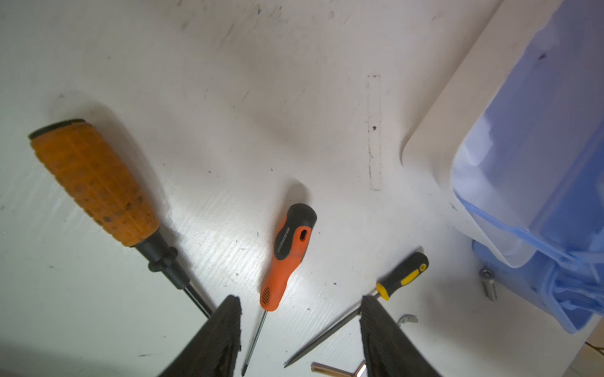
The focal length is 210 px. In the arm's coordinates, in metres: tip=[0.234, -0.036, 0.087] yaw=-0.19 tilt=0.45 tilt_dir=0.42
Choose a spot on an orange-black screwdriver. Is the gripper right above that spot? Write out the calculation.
Orange-black screwdriver: pixel (292, 238)
Spot straight below the gripper: (262, 236)
Gap right in the picture ≈ 0.016 m
Gap up in the picture ≈ 0.005 m
Picture right, in the arm's axes = (cos(yaw), sin(yaw)) = (cos(-0.19), sin(-0.19)) = (0.982, -0.189)
Picture up, in the arm's axes = (-sin(yaw), cos(yaw)) = (0.189, 0.982)
Move = gap right · picture right + gap up · picture up = 0.016 · (0.982, -0.189) + 0.005 · (0.189, 0.982) = (0.017, 0.002) m
Goal = tip + move = (0.234, -0.036) + (0.017, 0.002) = (0.251, -0.034) m
Length of the move = √(0.017² + 0.002²) = 0.017 m
Lined up (within 0.02 m)? 0.017 < 0.02, so yes
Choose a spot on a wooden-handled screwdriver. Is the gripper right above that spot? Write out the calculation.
Wooden-handled screwdriver: pixel (74, 152)
Spot straight below the gripper: (262, 236)
Gap right in the picture ≈ -0.092 m
Gap up in the picture ≈ 0.064 m
Picture right, in the arm's axes = (cos(yaw), sin(yaw)) = (cos(-0.19), sin(-0.19)) = (0.982, -0.189)
Picture up, in the arm's axes = (-sin(yaw), cos(yaw)) = (0.189, 0.982)
Move = gap right · picture right + gap up · picture up = -0.092 · (0.982, -0.189) + 0.064 · (0.189, 0.982) = (-0.078, 0.080) m
Goal = tip + move = (0.234, -0.036) + (-0.078, 0.080) = (0.156, 0.044) m
Length of the move = √((-0.078)² + 0.080²) = 0.112 m
Lined up (within 0.02 m)? 0.112 ≥ 0.02, so no
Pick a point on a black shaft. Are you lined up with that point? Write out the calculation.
Black shaft: pixel (193, 295)
Spot straight below the gripper: (262, 236)
Gap right in the picture ≈ -0.052 m
Gap up in the picture ≈ -0.032 m
Picture right, in the arm's axes = (cos(yaw), sin(yaw)) = (cos(-0.19), sin(-0.19)) = (0.982, -0.189)
Picture up, in the arm's axes = (-sin(yaw), cos(yaw)) = (0.189, 0.982)
Move = gap right · picture right + gap up · picture up = -0.052 · (0.982, -0.189) + (-0.032) · (0.189, 0.982) = (-0.057, -0.022) m
Goal = tip + move = (0.234, -0.036) + (-0.057, -0.022) = (0.177, -0.058) m
Length of the move = √((-0.057)² + (-0.022)²) = 0.061 m
Lined up (within 0.02 m)? 0.061 ≥ 0.02, so no
